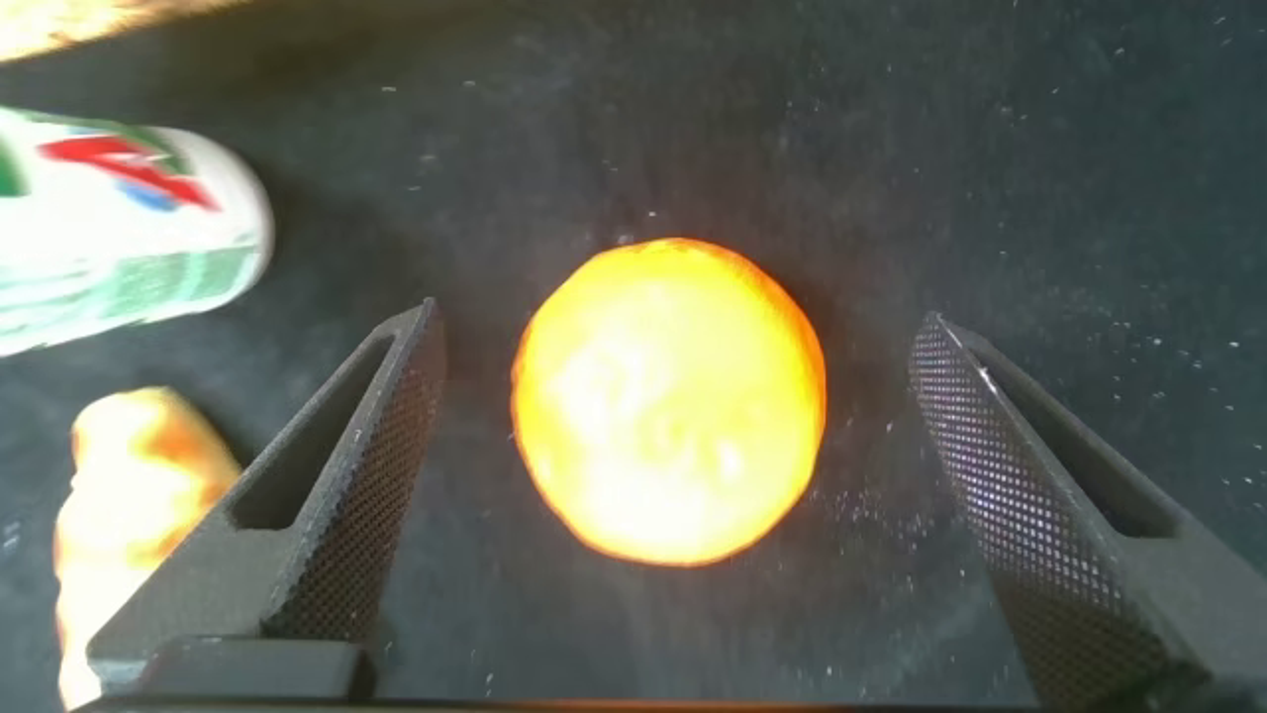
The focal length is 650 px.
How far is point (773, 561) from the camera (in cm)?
20.0
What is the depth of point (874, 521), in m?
0.193
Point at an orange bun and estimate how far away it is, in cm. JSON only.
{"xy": [670, 403], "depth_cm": 11.9}
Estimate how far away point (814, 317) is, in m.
0.179
